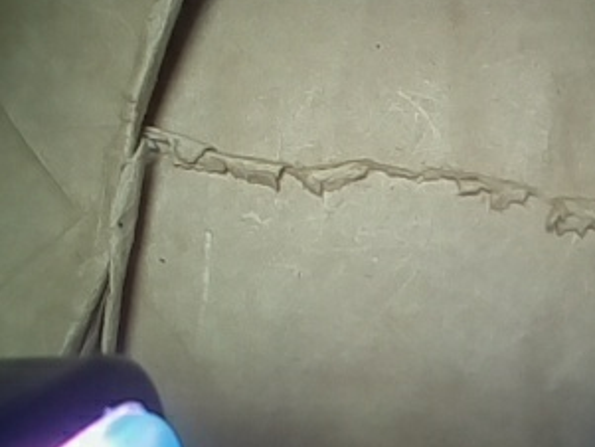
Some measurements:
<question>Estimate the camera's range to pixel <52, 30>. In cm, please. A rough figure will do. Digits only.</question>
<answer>13</answer>
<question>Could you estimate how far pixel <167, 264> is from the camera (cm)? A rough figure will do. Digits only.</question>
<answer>13</answer>
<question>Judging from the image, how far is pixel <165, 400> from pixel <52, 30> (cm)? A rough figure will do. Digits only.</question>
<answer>8</answer>
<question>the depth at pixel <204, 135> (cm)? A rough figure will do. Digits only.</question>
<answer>13</answer>
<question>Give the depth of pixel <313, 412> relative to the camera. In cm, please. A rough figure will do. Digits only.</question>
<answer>12</answer>
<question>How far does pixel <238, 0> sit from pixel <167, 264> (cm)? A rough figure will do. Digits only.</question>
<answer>5</answer>
